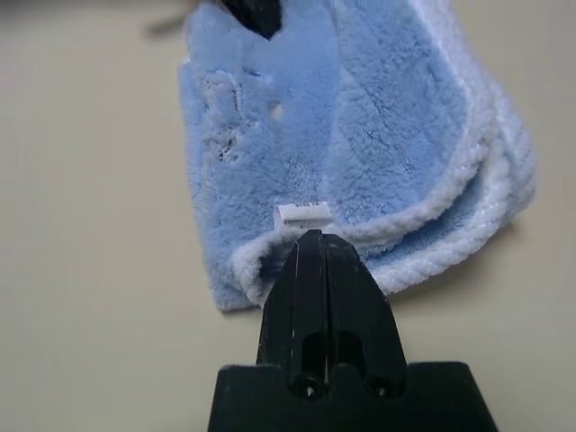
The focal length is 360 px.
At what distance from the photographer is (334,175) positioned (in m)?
0.144

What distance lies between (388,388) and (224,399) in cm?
3.1

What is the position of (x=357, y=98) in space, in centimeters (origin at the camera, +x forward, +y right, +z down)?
(14.9, 3.1, -5.0)

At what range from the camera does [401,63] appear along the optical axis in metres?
0.142

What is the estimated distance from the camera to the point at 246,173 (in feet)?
0.465

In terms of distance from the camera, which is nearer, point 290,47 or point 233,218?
point 233,218

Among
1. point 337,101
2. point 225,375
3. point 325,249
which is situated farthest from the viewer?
point 337,101

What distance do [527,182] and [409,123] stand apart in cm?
4.9

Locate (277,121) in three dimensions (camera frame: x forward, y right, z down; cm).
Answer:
(15.8, -0.3, -4.2)

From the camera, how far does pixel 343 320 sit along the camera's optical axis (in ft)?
0.266

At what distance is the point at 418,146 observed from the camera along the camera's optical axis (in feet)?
0.443

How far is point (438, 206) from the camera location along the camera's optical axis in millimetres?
123

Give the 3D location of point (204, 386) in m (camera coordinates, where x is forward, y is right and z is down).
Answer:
(0.118, -0.027, 0.057)

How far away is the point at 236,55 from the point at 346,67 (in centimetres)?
5.5

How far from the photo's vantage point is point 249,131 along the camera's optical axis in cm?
15.0

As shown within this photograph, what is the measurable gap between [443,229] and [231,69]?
4.55 inches

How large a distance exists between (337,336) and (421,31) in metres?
0.121

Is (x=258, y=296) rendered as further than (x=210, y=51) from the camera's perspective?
No

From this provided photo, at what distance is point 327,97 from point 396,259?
78 millimetres

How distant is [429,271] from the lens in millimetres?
125

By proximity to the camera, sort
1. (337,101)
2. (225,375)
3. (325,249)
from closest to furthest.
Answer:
(225,375) < (325,249) < (337,101)

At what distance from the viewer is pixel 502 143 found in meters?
0.127

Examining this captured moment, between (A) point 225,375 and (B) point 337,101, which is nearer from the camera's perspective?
(A) point 225,375
